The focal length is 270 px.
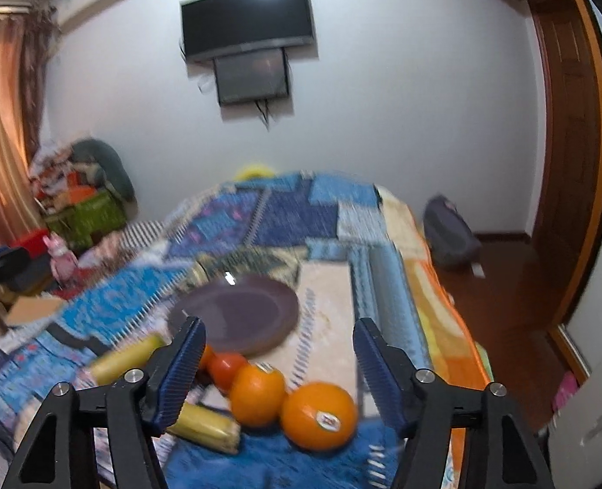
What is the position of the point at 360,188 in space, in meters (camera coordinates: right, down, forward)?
(0.173, -0.162, 0.755)

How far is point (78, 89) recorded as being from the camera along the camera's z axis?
118.7 centimetres

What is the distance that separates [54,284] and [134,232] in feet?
1.427

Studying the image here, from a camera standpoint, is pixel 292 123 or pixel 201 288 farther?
pixel 292 123

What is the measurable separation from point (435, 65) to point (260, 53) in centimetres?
101.3

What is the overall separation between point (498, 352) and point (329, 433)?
3.709ft

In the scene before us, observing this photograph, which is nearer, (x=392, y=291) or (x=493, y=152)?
(x=392, y=291)

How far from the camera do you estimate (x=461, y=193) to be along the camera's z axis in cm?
156.6

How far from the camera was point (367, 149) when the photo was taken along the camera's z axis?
146.6 cm

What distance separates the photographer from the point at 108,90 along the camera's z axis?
48.57 inches

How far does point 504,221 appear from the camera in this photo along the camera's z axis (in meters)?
1.641

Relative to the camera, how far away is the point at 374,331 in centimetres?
10.0

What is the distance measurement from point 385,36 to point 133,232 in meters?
1.665

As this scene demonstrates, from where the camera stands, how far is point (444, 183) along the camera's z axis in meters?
1.540

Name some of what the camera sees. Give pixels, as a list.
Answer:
- floor (510, 294)

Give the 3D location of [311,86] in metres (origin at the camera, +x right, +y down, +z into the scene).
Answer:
(0.075, -0.871, 1.307)

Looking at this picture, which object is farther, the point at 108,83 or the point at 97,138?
the point at 97,138

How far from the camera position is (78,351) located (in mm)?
272
